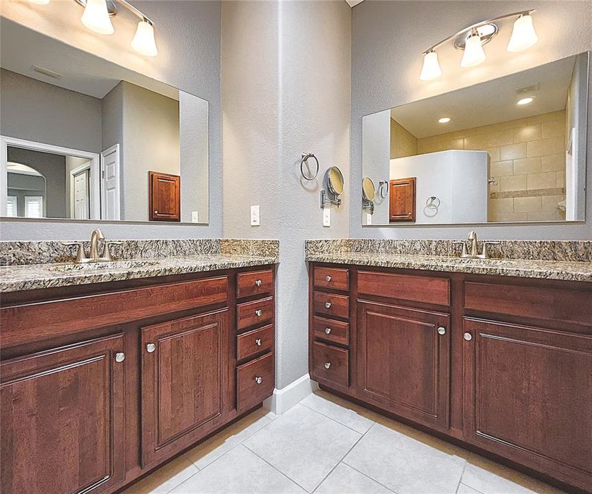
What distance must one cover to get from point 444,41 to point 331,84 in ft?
2.41

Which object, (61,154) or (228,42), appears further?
(228,42)

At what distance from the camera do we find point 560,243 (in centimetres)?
161

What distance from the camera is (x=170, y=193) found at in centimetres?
183

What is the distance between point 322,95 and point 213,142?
0.81 m

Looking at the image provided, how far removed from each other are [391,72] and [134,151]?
1.79 m

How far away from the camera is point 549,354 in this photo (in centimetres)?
120

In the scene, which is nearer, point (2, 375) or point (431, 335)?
point (2, 375)

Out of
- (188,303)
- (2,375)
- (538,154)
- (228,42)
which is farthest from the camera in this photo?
(228,42)

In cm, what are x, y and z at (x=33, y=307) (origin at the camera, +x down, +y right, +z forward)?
(18, -79, 92)

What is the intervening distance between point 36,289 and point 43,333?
14 cm

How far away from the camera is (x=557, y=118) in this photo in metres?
1.65

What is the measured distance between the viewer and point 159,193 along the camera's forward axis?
5.86 feet

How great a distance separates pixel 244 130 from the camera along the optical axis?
6.39ft

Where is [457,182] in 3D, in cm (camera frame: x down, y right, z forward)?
(-41, 101, 194)

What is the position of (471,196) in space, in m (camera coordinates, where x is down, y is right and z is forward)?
(-0.31, 1.07, 1.88)

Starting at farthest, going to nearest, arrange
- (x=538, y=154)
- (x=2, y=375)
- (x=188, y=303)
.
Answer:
(x=538, y=154) > (x=188, y=303) > (x=2, y=375)

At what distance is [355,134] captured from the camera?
2357 mm

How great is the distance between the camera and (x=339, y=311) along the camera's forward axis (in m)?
1.83

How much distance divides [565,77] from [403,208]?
105cm

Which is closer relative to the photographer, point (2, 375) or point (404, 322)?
point (2, 375)

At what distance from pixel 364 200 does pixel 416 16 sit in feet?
4.14

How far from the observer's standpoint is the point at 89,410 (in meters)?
1.05
